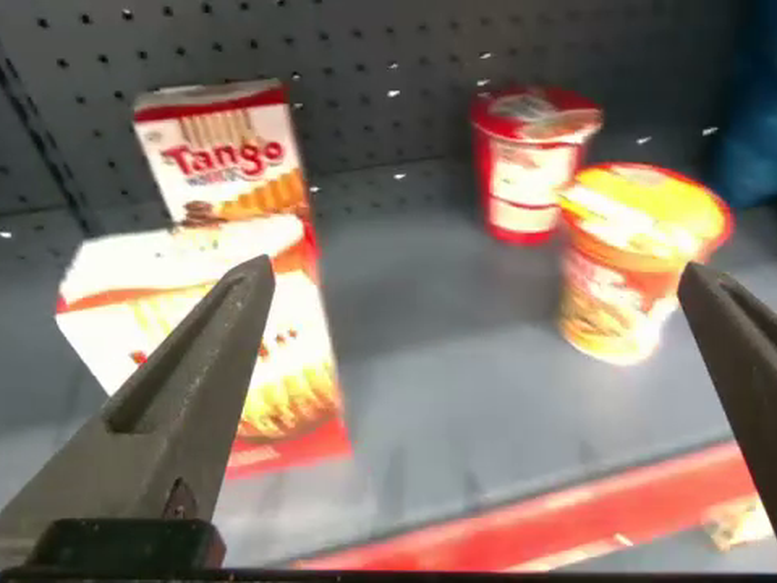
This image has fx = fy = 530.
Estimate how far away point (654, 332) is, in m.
0.359
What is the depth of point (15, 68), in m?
0.367
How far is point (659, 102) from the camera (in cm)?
55.5
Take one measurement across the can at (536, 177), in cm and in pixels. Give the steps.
Real size ≈ 14.0 cm
Edge pixels: (536, 88), (536, 243)
Size in the image = 243 − 88 = 155 px
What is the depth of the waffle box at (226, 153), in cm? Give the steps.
Real size ≈ 11.0 cm
Edge pixels: (147, 160), (297, 147)
Size in the image = √((297 − 147)² + (160 − 147)²) = 151 px
Depth = focal length × real size / size in the image = 530 × 11.0 / 151 = 38.6 cm
